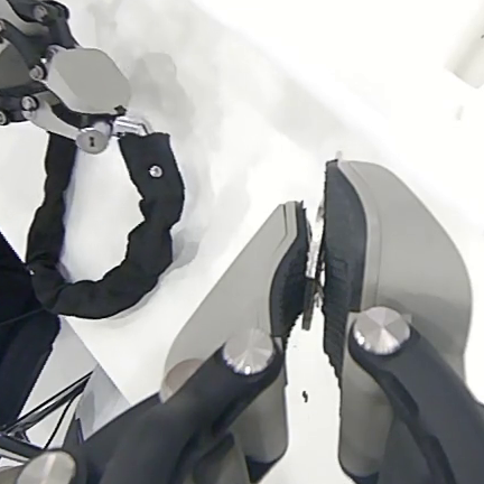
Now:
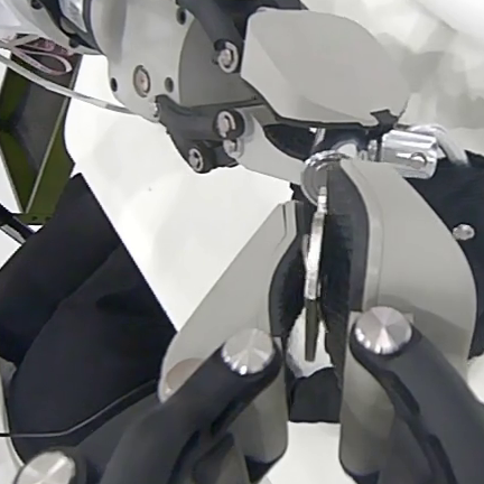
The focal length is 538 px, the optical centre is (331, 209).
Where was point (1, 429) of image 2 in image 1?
out of view
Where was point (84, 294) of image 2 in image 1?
out of view
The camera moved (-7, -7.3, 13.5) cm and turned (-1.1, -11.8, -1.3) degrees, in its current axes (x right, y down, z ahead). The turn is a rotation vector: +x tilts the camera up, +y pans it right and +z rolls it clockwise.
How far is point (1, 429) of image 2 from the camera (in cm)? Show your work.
Match in image 1: out of view, so can't triangulate
Estimated depth: about 62.7 cm
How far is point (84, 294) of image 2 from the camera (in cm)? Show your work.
Match in image 1: out of view, so can't triangulate
Estimated depth: about 60.4 cm
